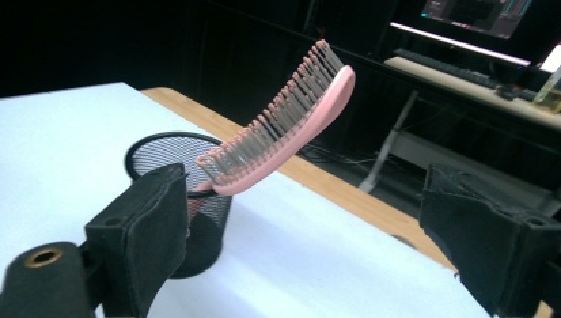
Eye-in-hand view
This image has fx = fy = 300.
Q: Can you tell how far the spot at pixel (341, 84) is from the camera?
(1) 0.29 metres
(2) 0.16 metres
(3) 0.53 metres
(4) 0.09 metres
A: (2)
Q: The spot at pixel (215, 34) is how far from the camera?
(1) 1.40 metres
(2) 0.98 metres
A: (1)
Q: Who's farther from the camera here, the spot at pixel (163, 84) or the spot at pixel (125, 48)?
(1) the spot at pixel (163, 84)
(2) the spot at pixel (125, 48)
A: (1)
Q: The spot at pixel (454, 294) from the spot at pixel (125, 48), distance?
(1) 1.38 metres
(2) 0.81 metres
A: (1)
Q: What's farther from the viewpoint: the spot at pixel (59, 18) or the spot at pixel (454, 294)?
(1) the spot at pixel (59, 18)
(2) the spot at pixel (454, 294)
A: (1)
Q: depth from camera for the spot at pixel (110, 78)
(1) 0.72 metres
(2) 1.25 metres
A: (2)
